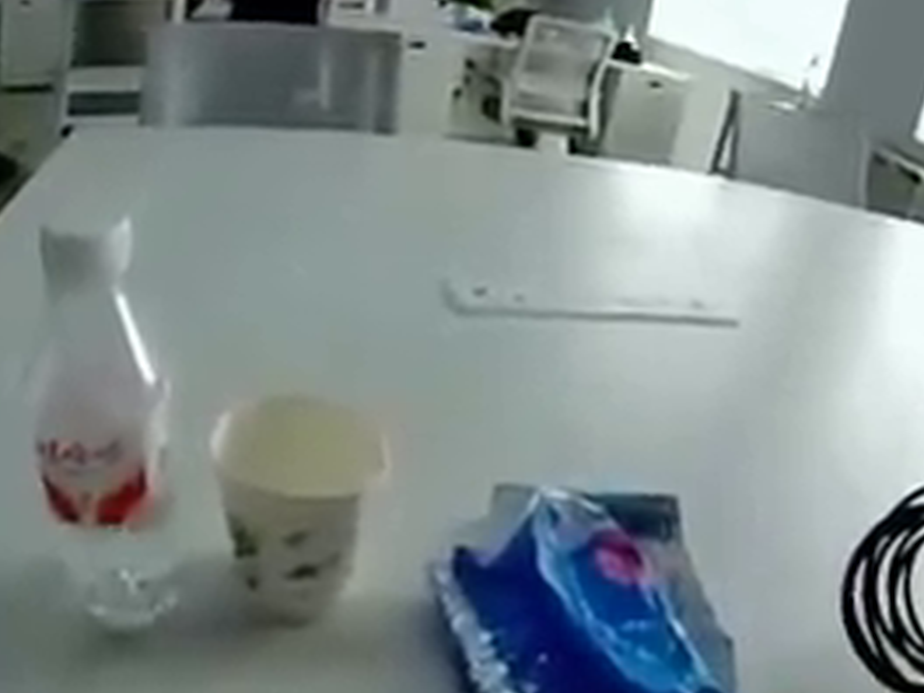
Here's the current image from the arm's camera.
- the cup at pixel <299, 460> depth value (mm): 317
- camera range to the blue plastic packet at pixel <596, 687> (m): 0.274
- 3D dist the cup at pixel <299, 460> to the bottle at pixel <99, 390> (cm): 10.7
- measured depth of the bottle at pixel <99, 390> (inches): 8.9
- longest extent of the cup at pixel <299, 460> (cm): 9.1
